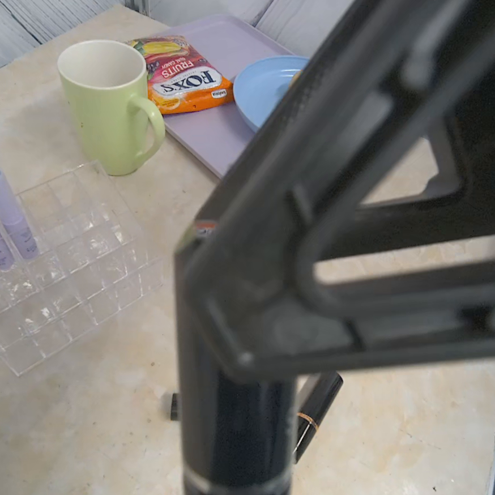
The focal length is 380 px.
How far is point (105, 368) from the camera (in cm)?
31.1
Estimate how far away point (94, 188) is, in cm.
41.3
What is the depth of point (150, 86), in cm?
47.4
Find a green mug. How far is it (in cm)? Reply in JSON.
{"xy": [102, 68], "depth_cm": 39.6}
